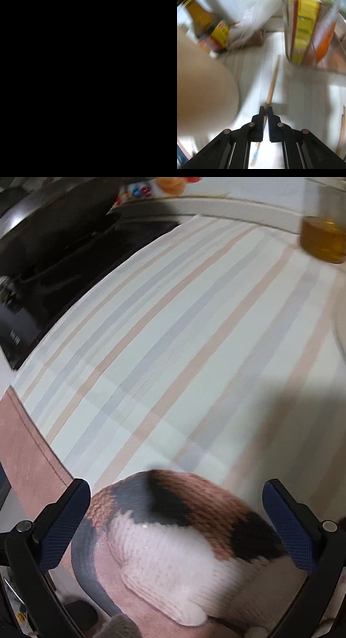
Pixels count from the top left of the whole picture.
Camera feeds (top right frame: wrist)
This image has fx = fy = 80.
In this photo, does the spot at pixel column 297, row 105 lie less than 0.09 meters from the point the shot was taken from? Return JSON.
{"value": false}
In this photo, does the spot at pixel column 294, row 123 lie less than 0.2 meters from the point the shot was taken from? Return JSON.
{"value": true}
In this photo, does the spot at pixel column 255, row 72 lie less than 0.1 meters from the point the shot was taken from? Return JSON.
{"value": false}
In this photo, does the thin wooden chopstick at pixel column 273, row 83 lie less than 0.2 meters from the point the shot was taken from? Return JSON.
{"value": true}
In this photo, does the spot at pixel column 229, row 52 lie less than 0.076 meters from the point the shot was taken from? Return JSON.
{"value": false}
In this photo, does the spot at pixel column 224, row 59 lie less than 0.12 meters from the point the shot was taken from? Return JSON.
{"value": false}
